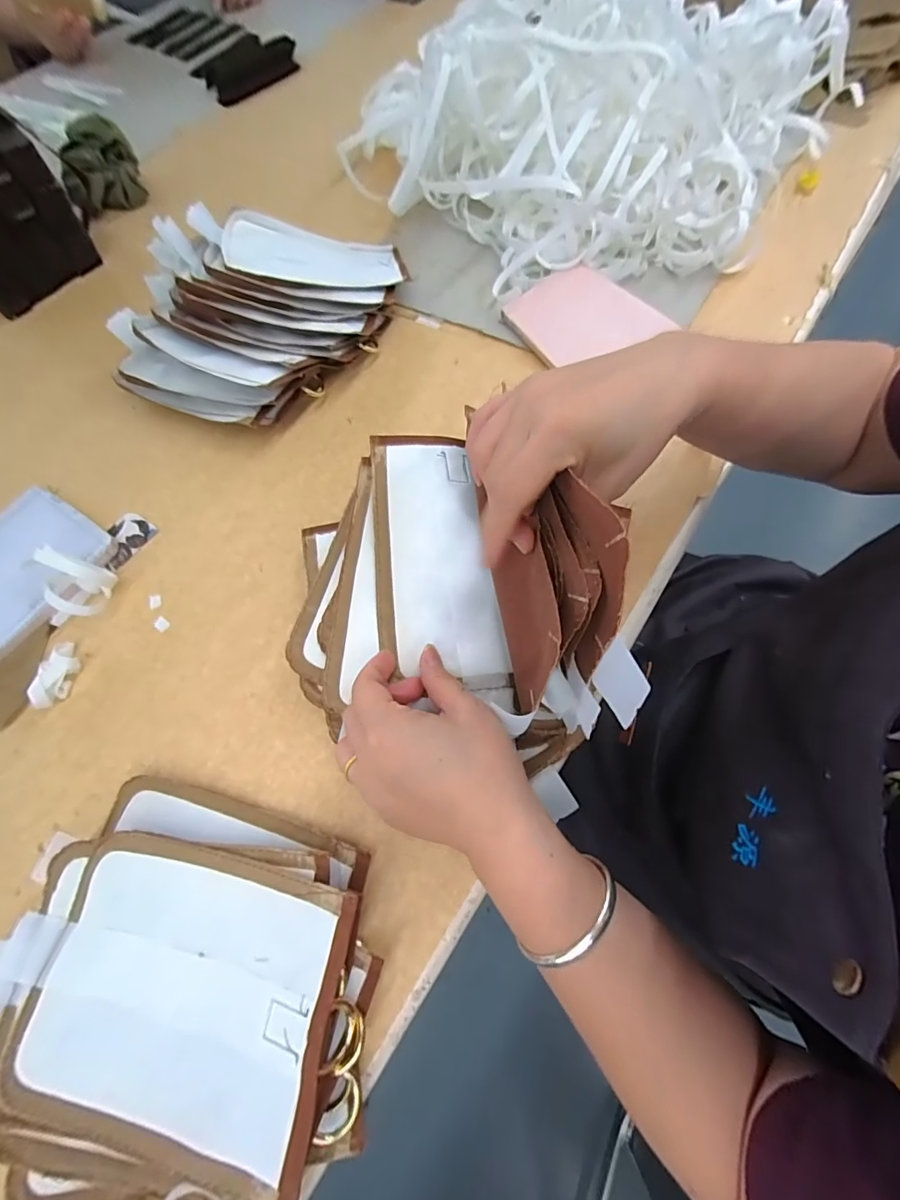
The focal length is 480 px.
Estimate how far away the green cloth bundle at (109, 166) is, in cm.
59.5
